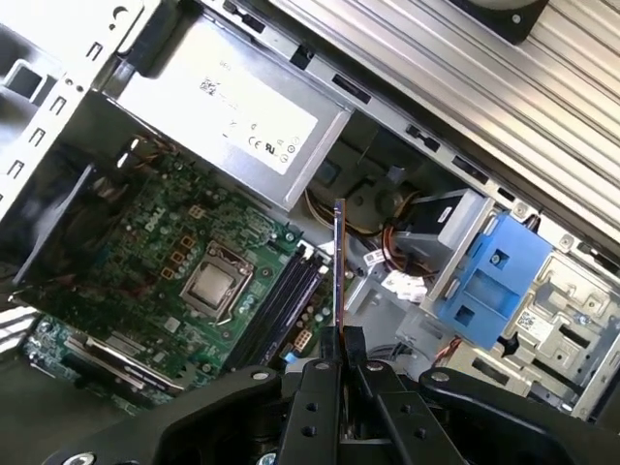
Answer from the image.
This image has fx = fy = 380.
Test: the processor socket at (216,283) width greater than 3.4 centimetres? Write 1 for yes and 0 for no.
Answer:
1
